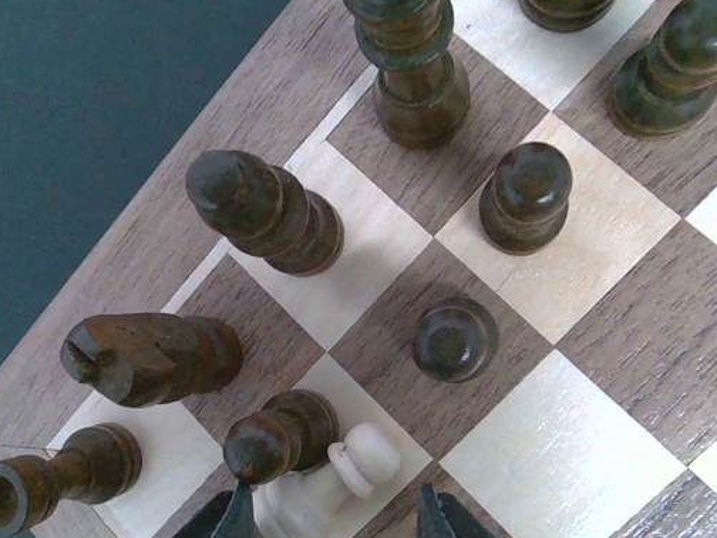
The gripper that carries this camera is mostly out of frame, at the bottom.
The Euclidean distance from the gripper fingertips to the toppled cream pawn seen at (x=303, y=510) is 0.01 m.
